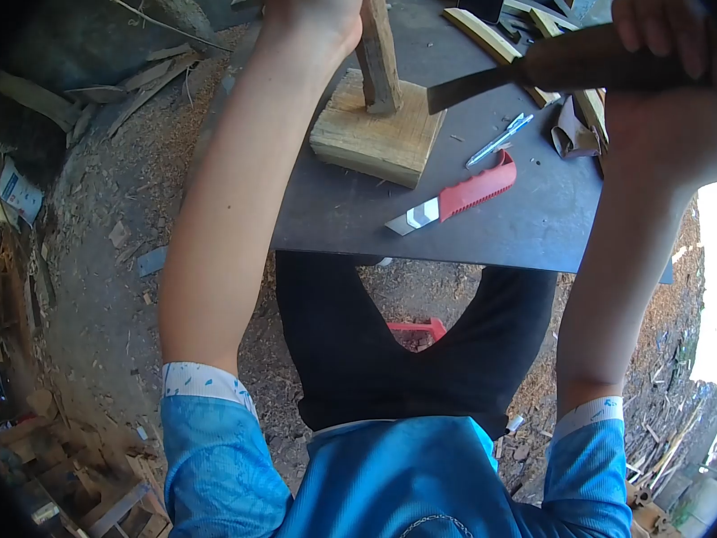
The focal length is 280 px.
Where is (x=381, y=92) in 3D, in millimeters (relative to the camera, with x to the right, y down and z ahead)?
(17, -147, 195)

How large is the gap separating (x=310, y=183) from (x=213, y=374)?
197 millimetres

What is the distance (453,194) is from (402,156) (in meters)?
0.06

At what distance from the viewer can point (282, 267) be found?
47.0cm

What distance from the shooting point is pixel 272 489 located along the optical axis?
6.64 inches

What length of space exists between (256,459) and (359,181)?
267 millimetres

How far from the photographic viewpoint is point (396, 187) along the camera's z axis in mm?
265

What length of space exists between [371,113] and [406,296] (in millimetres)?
797

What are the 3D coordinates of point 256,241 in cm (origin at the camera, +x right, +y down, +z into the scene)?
(-6.5, -1.7, 16.7)

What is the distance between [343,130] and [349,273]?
26.6cm

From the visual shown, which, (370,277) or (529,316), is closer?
(529,316)

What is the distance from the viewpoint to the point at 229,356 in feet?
0.66

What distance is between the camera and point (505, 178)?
25.0 centimetres

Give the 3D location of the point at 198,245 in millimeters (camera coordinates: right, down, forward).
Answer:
(-92, -14, 139)

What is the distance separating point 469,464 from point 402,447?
0.08m

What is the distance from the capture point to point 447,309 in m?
0.97

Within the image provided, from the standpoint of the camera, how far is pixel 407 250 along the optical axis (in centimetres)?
25.9

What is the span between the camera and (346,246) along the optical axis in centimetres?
26.2

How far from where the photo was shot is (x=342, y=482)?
0.702 ft
